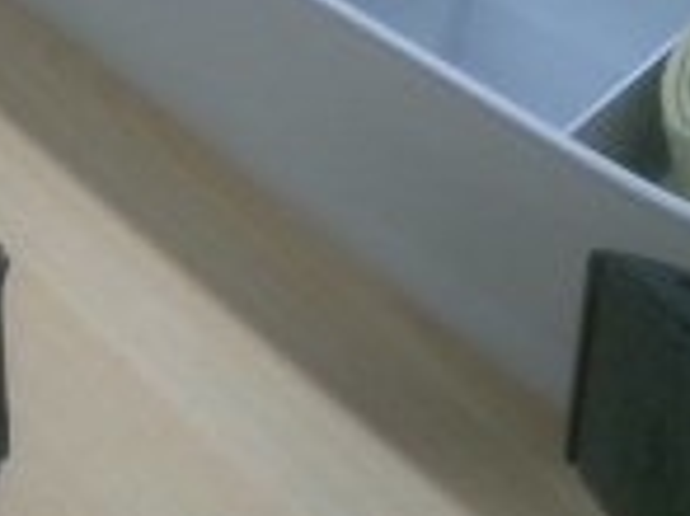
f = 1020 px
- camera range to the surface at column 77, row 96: 27.4 centimetres.
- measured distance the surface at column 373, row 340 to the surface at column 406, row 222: 3.5 centimetres.
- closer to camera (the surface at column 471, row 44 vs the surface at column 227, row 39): The surface at column 227, row 39.
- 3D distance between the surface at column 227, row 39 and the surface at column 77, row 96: 8.0 centimetres.
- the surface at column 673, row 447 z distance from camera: 8.9 centimetres.
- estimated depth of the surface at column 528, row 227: 17.8 centimetres.
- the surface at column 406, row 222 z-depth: 20.7 centimetres.
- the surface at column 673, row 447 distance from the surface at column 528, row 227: 9.1 centimetres.
